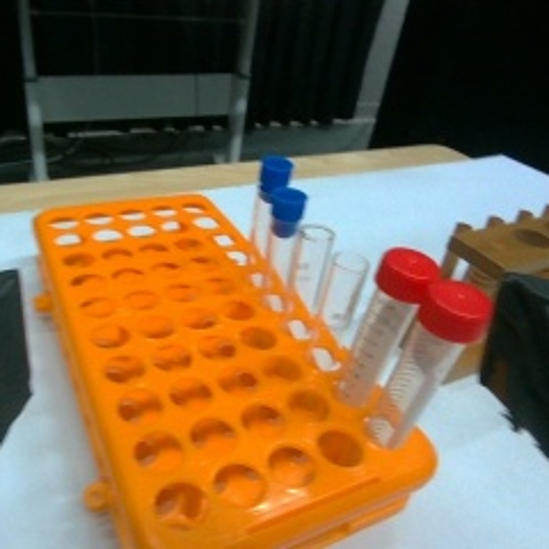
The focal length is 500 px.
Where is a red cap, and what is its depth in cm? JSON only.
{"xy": [408, 271], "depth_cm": 17.0}
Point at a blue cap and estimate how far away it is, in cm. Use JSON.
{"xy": [277, 165], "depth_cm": 24.3}
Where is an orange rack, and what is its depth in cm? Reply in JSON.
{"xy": [239, 463], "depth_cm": 18.5}
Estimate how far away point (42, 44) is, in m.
1.797
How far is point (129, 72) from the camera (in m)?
1.984
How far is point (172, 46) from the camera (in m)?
2.008
